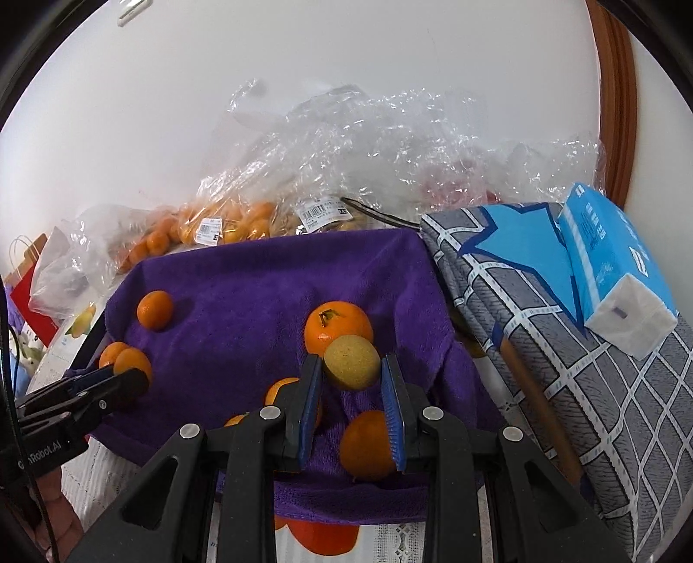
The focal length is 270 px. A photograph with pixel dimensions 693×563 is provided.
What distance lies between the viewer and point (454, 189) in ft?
0.902

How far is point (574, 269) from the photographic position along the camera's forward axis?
0.546ft

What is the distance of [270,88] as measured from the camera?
10.94 inches

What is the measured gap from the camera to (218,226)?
1.004 feet

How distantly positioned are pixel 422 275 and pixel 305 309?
0.093 m

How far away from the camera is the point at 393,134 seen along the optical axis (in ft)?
0.961

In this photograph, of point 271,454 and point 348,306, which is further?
point 348,306

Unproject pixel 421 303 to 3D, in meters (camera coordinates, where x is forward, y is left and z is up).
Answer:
(0.165, -0.044, -0.006)

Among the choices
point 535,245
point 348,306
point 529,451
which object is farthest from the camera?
point 535,245

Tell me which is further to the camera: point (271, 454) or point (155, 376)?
point (155, 376)

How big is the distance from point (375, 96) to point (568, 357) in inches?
14.18

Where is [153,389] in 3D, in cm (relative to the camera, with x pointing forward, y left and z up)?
(16.1, 16.0, -7.6)

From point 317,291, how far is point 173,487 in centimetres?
18.7

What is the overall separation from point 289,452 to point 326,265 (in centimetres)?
18.8

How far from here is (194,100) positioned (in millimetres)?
277

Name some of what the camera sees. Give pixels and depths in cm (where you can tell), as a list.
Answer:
- grey checked cushion (562, 329): 12.0 cm
- tangerine (338, 328)
- blue tissue pack (615, 265)
- small round yellow fruit (351, 362): 11.0 cm

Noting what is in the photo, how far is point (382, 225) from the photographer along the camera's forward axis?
260 mm

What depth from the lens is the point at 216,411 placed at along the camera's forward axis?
14.9 cm
